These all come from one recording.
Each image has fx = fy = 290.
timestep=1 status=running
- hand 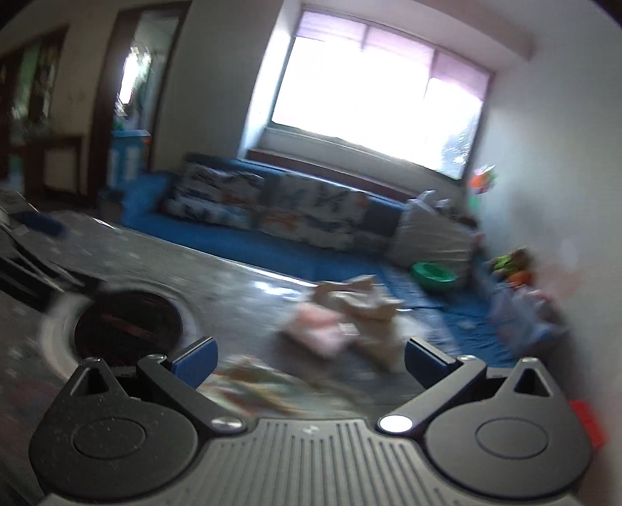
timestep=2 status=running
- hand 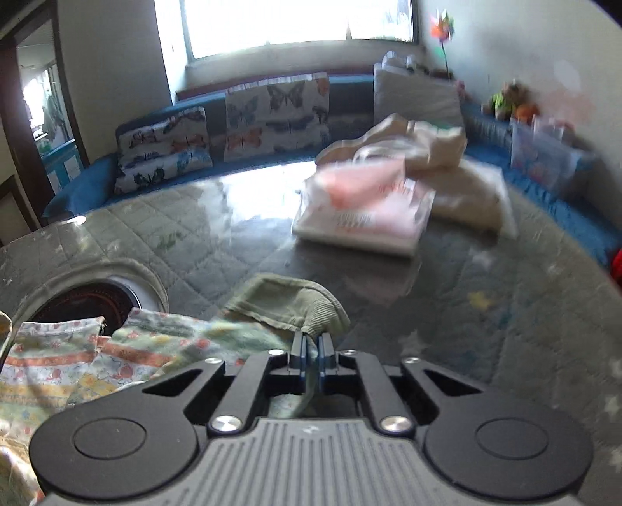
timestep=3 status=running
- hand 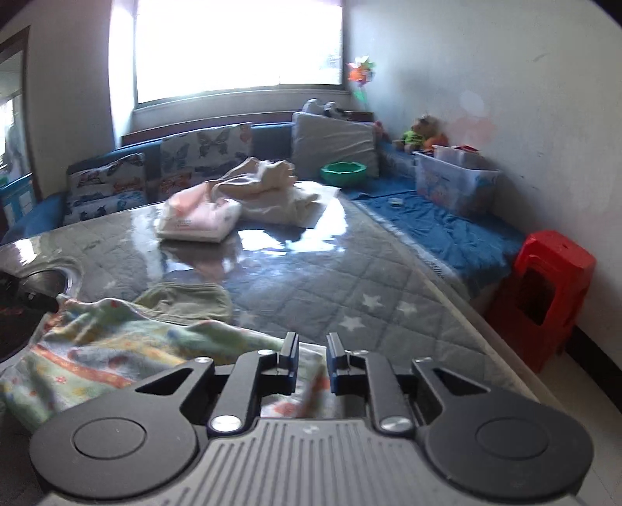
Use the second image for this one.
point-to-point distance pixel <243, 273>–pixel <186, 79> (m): 2.4
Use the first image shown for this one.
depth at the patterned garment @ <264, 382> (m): 0.4
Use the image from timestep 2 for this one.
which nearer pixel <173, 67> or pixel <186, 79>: pixel <173, 67>
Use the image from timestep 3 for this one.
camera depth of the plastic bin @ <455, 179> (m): 1.2
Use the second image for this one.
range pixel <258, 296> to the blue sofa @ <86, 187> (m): 1.6
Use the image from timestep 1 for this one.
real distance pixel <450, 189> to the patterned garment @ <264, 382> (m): 2.8
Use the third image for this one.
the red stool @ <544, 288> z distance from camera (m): 0.9
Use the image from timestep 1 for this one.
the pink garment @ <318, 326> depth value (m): 0.5
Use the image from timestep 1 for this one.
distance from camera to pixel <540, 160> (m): 1.5
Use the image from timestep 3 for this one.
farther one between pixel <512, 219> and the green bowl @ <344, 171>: green bowl @ <344, 171>
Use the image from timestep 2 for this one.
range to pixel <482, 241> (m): 0.3
